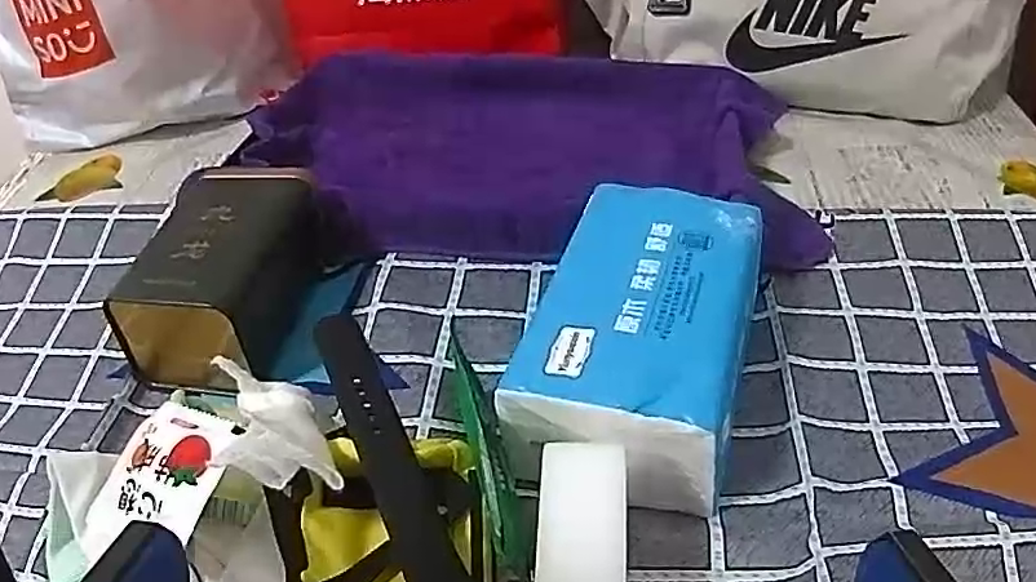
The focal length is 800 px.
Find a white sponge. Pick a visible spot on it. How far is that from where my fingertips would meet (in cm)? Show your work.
Where the fingertips would meet: at (526, 524), depth ≈ 12.9 cm
White sponge: at (580, 564), depth ≈ 24.9 cm
Forward = object depth − fingertip depth = 24.9 − 12.9 = 12.0 cm
Right of the fingertips ≈ 1.9 cm
Down from the fingertips ≈ 4.8 cm
Distance = √(forward² + right² + down²) = √(12.0² + 1.9² + 4.8²) = 13.1 cm
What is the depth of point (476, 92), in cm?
61.2
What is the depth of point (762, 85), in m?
0.575
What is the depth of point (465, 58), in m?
0.610
